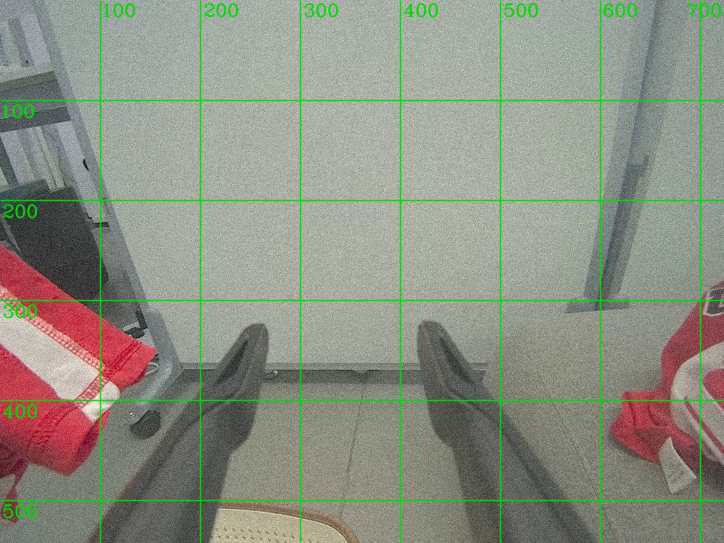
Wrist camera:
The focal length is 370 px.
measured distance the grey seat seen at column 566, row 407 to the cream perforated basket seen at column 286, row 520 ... 0.374 m.
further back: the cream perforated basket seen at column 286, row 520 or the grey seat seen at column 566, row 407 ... The cream perforated basket.
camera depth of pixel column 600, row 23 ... 0.592 m.
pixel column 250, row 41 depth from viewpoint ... 0.628 m.
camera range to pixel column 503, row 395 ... 0.449 m.
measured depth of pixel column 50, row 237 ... 1.365 m.
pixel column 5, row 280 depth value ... 0.169 m.
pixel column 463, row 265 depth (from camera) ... 0.761 m.
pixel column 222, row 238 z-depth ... 0.771 m.
